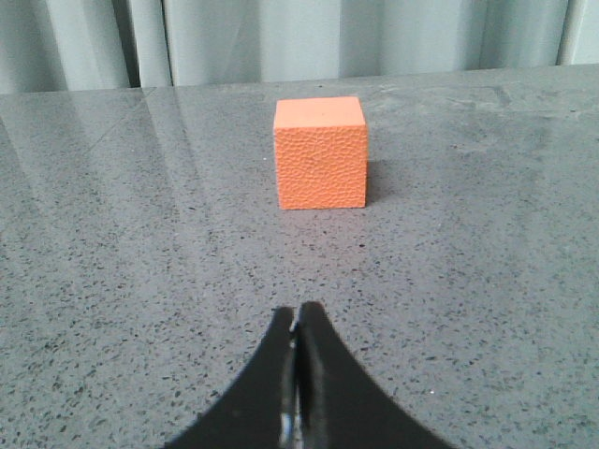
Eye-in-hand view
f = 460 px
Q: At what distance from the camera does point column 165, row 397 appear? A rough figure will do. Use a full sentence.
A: Looking through the camera, point column 165, row 397 is about 8 in away.
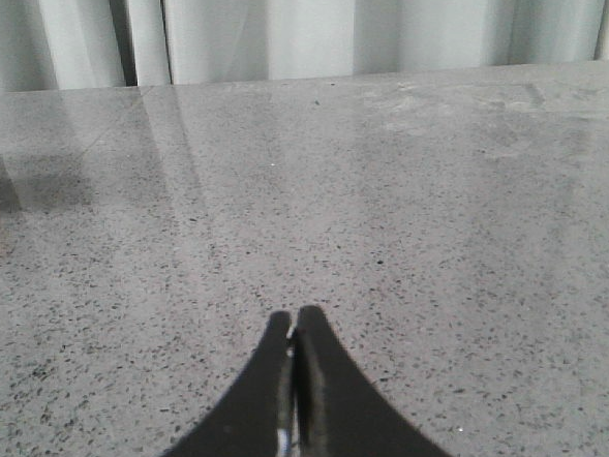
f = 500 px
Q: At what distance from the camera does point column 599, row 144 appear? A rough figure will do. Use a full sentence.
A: Looking through the camera, point column 599, row 144 is about 16 in away.
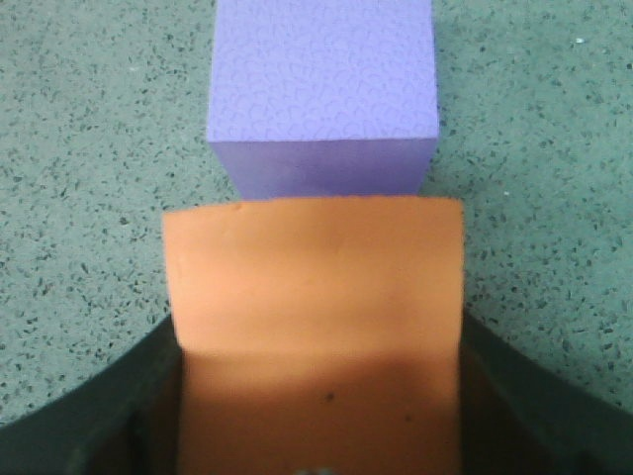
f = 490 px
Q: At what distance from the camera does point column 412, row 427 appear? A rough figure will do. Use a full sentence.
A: Looking through the camera, point column 412, row 427 is about 3 in away.
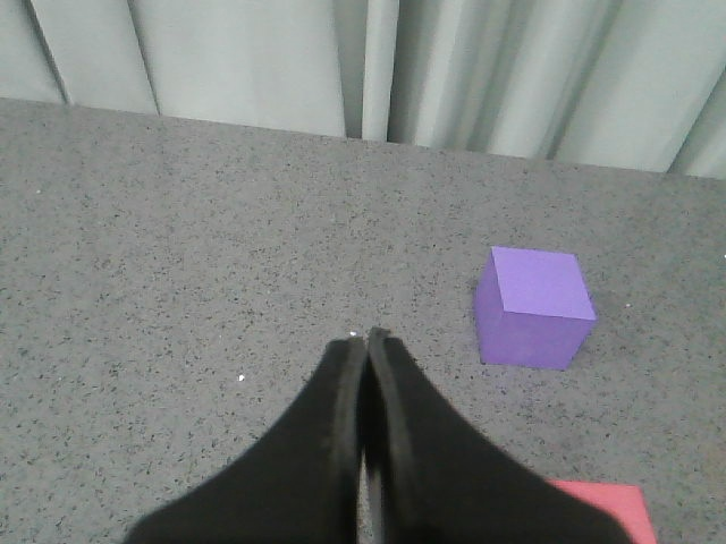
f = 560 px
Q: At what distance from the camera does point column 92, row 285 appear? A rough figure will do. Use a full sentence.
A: Looking through the camera, point column 92, row 285 is about 17 in away.
